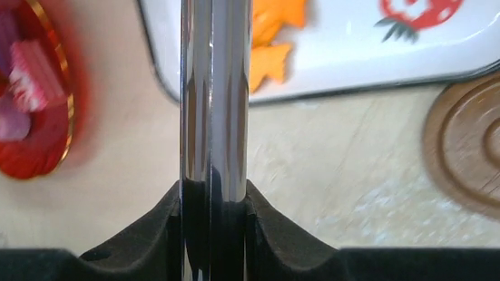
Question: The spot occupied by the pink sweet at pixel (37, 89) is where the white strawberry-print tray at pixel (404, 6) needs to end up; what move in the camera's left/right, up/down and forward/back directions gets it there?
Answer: Left 299 mm, down 30 mm, forward 135 mm.

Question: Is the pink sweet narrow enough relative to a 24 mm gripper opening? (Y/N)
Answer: N.

